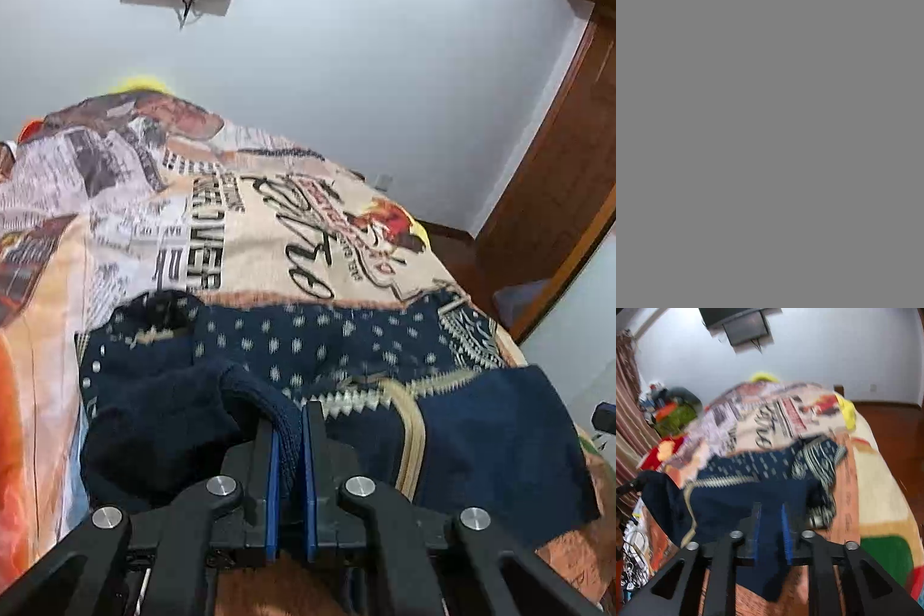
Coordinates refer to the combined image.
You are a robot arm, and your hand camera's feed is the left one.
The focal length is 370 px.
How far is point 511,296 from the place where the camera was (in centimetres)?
171.9

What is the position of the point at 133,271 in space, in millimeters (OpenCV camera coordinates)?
(-206, -44, 402)

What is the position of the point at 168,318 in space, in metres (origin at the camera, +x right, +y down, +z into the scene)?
(-0.139, 0.010, 0.353)

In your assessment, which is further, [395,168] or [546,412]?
[395,168]

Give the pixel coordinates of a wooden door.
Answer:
(586,131)

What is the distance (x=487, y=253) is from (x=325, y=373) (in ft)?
7.391

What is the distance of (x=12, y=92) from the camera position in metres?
0.904

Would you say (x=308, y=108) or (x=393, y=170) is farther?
(x=393, y=170)

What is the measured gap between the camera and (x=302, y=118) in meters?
1.505

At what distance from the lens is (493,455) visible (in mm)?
213

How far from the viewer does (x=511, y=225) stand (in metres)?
2.024

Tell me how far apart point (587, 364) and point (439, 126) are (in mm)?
1377

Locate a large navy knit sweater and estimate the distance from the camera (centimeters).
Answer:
(483, 432), 21.9 centimeters

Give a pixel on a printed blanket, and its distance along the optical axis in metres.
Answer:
[231, 232], 0.442 metres

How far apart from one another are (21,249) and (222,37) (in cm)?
125.5

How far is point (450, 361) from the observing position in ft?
1.198

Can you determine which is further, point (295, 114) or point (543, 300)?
point (295, 114)

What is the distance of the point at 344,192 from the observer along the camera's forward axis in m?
0.682

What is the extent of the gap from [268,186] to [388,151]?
1.431m

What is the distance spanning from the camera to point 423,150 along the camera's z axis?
1.815m
